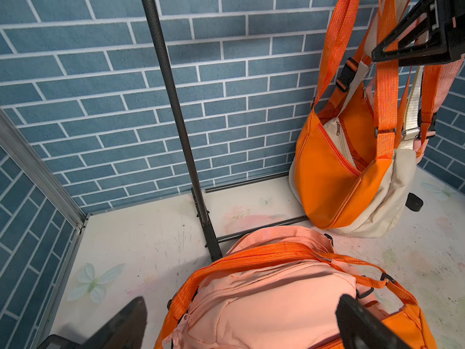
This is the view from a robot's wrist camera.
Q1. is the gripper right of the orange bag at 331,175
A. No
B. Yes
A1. A.

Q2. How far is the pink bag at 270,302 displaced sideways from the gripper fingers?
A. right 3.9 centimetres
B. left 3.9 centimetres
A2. A.

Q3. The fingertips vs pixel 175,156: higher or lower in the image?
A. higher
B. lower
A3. B.

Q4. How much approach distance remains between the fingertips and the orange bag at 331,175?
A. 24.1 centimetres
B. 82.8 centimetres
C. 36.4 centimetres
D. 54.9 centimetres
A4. C.

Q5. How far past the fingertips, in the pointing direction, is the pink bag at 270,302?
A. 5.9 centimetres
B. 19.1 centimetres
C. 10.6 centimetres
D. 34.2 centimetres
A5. C.

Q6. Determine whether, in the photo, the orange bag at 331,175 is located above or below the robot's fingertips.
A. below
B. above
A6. B.

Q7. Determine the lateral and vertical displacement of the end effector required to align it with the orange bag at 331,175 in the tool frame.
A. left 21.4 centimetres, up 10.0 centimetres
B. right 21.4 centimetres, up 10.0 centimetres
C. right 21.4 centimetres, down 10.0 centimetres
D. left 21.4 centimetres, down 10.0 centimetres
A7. C.

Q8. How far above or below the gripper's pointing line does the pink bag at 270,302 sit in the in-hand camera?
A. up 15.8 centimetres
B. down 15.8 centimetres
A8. B.

